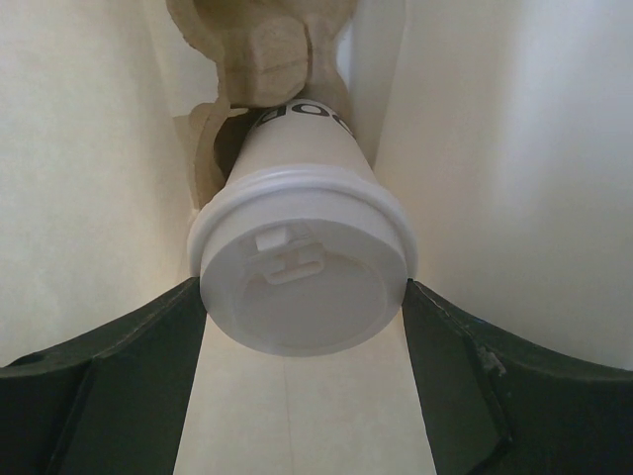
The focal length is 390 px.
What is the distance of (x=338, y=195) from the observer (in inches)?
4.96

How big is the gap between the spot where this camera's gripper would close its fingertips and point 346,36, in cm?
14.4

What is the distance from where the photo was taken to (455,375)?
95mm

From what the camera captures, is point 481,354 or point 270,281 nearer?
point 481,354

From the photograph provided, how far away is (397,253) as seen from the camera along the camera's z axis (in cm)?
12.8

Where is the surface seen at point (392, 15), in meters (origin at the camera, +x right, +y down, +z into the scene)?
(0.043, -0.115, 0.196)

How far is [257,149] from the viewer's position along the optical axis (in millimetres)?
160

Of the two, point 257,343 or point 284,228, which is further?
point 257,343

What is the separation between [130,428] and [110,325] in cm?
2.6

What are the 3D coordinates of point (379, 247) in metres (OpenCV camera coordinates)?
(0.023, 0.002, 0.126)

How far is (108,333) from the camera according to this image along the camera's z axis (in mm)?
90

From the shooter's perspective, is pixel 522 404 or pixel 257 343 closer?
pixel 522 404

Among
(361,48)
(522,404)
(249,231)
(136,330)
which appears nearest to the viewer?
(522,404)

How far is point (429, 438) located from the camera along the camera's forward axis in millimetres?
115

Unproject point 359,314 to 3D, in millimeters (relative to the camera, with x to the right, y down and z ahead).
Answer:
(19, 27, 145)

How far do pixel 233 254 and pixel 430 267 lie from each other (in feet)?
0.631

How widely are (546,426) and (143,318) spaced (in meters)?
0.090

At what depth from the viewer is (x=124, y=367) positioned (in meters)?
0.081

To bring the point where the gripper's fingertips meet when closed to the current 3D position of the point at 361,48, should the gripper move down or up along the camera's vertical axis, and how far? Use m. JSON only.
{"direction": "up", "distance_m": 0.124}

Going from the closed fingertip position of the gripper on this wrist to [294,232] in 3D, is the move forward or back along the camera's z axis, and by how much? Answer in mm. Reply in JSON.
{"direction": "back", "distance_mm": 30}

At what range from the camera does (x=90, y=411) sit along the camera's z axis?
0.226 feet

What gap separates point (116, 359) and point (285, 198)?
0.067m

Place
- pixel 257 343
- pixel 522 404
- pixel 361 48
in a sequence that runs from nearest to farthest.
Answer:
pixel 522 404 < pixel 257 343 < pixel 361 48

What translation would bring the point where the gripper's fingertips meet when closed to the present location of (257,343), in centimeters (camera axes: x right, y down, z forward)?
(-1.8, 2.2, 0.1)

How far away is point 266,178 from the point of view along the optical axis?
0.124m

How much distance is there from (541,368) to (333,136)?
13.1cm

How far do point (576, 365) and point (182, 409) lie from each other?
0.345 ft
